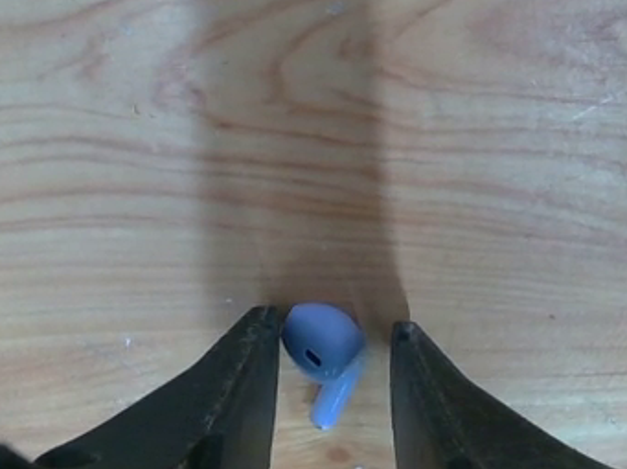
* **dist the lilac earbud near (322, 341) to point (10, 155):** 69 millimetres.
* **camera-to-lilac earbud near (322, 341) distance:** 144 millimetres.
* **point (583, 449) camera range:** 165 millimetres.
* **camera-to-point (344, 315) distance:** 147 millimetres.
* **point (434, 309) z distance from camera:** 147 millimetres.
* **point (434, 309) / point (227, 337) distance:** 45 millimetres.
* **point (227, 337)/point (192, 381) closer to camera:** Point (192, 381).
